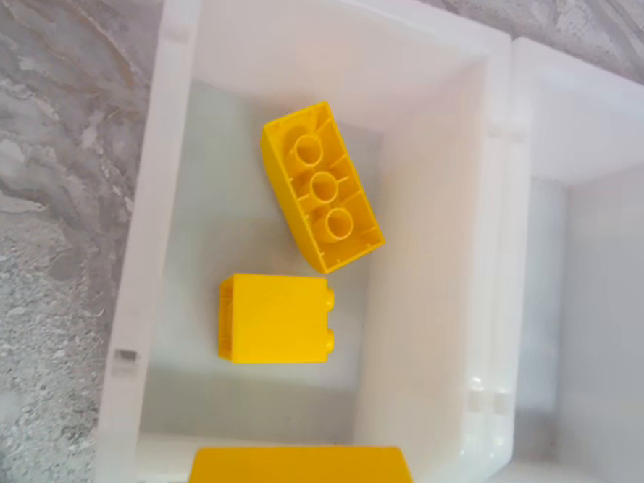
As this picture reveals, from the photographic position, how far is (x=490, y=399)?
163mm

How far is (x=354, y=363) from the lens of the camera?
0.230 meters

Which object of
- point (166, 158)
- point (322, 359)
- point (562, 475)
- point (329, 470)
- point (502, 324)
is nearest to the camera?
point (329, 470)

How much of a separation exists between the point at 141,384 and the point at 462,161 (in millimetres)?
131

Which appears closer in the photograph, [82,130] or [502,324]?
[502,324]

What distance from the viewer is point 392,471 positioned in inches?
3.31

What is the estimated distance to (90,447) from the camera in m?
0.185

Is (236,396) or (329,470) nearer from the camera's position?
(329,470)

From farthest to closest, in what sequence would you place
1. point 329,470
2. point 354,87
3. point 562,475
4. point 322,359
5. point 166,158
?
1. point 562,475
2. point 354,87
3. point 322,359
4. point 166,158
5. point 329,470

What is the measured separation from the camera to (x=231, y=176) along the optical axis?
0.726ft

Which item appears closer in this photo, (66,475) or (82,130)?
(66,475)

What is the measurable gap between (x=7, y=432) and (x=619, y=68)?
380 millimetres

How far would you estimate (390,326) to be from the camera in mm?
211

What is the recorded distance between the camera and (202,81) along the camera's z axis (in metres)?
0.222

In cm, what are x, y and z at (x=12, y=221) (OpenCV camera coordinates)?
(-12.4, -0.7, 18.8)

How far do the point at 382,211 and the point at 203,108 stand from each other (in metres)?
0.092

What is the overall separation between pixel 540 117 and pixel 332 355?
0.133m

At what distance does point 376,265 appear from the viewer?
0.233 m

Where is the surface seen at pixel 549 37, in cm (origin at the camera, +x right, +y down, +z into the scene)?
(13.2, -11.1, 30.8)

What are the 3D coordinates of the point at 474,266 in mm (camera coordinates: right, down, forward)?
(51, 8, 170)

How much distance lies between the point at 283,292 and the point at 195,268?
0.046m

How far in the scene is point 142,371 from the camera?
0.126m

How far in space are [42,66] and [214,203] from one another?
0.284 ft
